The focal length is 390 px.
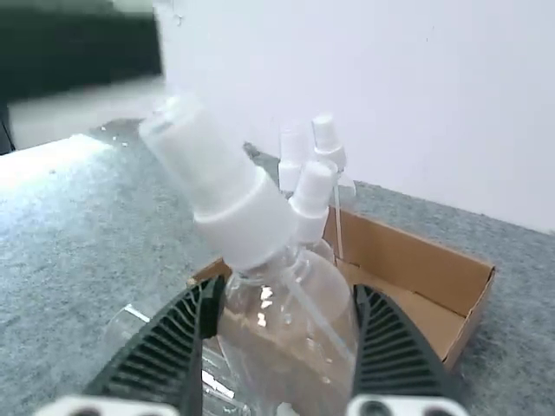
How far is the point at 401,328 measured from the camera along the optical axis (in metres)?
0.098

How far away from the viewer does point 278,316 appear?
0.107 metres

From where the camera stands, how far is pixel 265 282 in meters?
0.107

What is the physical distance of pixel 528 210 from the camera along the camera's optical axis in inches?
16.41

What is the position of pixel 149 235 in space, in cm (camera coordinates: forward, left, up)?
(40.1, 13.9, -2.7)

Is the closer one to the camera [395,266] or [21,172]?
[395,266]

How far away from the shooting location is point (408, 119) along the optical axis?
1.492 ft

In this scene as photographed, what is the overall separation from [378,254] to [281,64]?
1.035ft

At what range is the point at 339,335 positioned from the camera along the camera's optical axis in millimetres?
113

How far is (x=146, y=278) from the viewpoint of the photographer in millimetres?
342

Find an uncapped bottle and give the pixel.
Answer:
(127, 328)

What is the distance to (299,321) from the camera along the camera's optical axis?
0.353 ft

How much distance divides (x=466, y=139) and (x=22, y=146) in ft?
3.721

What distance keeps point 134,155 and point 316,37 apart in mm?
306

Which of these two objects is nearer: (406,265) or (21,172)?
(406,265)

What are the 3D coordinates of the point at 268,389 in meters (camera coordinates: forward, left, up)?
(0.115, 0.005, -0.053)

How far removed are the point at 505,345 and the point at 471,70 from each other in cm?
26.8

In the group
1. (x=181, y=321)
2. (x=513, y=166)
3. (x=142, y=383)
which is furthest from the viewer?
(x=513, y=166)
